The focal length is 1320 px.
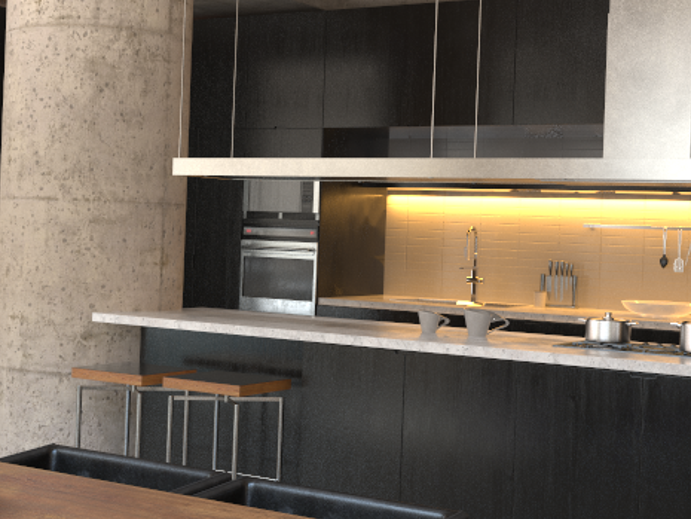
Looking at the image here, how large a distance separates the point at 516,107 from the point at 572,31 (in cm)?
60

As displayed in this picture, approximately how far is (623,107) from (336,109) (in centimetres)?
381

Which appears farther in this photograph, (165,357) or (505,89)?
(505,89)

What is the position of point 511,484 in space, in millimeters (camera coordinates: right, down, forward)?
(712, 966, 5783)

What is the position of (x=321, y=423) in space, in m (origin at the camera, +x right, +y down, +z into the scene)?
(-0.12, 0.77, 6.26)

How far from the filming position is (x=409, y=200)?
33.6ft

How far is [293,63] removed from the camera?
31.4 feet

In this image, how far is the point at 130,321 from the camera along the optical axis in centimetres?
684

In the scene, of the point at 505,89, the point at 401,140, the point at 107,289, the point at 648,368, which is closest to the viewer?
the point at 648,368

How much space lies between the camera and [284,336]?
6361 mm

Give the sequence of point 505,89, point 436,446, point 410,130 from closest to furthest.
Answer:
point 436,446 → point 505,89 → point 410,130

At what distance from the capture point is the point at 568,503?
5.66 m

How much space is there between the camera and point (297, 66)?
956 cm

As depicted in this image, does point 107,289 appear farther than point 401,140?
No

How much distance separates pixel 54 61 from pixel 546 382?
10.6ft

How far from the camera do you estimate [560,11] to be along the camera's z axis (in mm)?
8571

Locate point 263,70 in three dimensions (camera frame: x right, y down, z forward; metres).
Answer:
(-0.61, -1.40, 9.72)

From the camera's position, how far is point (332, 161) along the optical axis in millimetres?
6482

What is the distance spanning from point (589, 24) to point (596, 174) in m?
2.93

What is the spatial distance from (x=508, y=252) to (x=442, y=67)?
160 centimetres

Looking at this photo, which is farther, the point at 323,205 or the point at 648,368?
the point at 323,205

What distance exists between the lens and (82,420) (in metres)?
7.10

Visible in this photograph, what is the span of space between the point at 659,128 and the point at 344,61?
395 cm
